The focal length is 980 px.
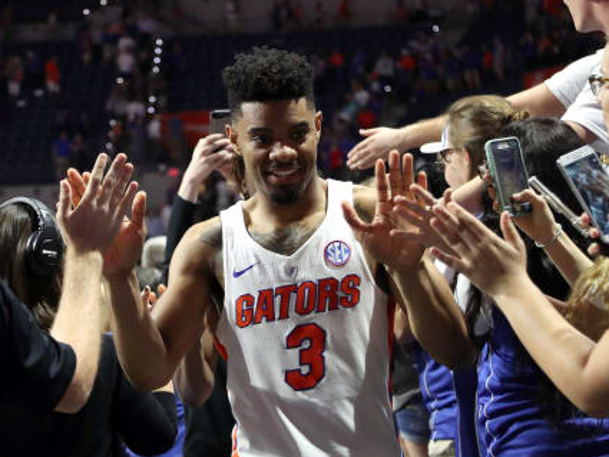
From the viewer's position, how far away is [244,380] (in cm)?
279

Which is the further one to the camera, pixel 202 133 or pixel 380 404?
pixel 202 133

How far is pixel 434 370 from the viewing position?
417cm

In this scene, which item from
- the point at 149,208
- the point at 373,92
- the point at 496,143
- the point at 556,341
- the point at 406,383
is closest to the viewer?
the point at 556,341

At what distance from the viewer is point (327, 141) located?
18.2 m

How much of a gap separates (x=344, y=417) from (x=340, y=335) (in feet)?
0.75

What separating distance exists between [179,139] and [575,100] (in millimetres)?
15588

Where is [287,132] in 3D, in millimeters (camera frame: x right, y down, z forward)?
(-52, -289, 2950)

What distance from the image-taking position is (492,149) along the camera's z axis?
258cm

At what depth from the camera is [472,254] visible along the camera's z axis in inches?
83.7

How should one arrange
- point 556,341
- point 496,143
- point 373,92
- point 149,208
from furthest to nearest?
point 373,92 > point 149,208 > point 496,143 > point 556,341

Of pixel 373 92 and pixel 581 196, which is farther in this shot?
pixel 373 92

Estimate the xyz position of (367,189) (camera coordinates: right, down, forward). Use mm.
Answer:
(196, -120, 3066)

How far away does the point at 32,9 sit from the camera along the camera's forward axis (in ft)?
74.8

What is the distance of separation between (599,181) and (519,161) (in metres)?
0.43

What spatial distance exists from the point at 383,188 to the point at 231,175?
1.42 m

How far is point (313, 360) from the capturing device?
2.75m

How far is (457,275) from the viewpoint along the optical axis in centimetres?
357

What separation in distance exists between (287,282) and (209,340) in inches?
24.9

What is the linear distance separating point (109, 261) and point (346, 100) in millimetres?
17596

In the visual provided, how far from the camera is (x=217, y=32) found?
22.8 metres

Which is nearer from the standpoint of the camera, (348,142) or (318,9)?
(348,142)

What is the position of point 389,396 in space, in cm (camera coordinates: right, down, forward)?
(24, 48, 280)
